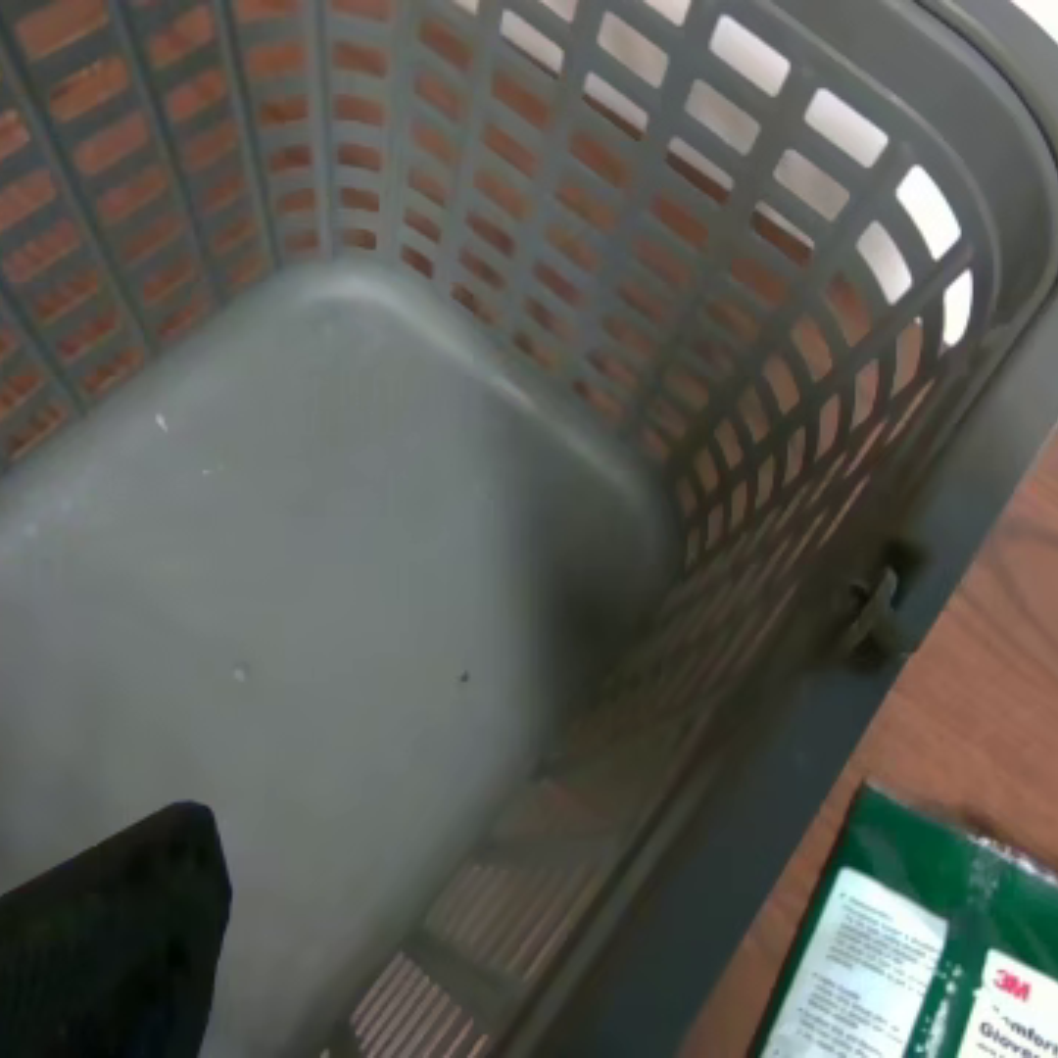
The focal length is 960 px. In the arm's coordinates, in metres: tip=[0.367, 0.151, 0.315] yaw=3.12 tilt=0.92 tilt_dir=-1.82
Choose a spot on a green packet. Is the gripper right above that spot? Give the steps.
Green packet: at (944, 968)
Spot straight below the gripper: (442, 937)
Error right in the picture ~ 0.208 m
Error up in the picture ~ -0.010 m
Picture right, in the arm's axes = (cos(yaw), sin(yaw)) = (cos(3.12), sin(3.12)) = (-1.000, 0.022)
Picture up, in the arm's axes = (-sin(yaw), cos(yaw)) = (-0.022, -1.000)
Move = error right * picture right + error up * picture up = 0.208 * (-1.000, 0.022) + (-0.010) * (-0.022, -1.000) = (-0.208, 0.015) m
Target = tip + move = (0.367, 0.151) + (-0.208, 0.015) = (0.159, 0.166) m
Distance to move = sqrt((-0.208)**2 + 0.015**2) = 0.209 m
Lined up (within 0.02 m)? 0.209 >= 0.02, so no
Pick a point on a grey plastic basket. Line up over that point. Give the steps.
Grey plastic basket: at (539, 468)
Spot straight below the gripper: (442, 937)
Error right in the picture ~ 0.024 m
Error up in the picture ~ 0.202 m
Picture right, in the arm's axes = (cos(yaw), sin(yaw)) = (cos(3.12), sin(3.12)) = (-1.000, 0.022)
Picture up, in the arm's axes = (-sin(yaw), cos(yaw)) = (-0.022, -1.000)
Move = error right * picture right + error up * picture up = 0.024 * (-1.000, 0.022) + 0.202 * (-0.022, -1.000) = (-0.028, -0.201) m
Target = tip + move = (0.367, 0.151) + (-0.028, -0.201) = (0.339, -0.050) m
Distance to move = sqrt((-0.028)**2 + (-0.201)**2) = 0.203 m
Lined up before moving (within 0.02 m)? 0.203 >= 0.02, so no
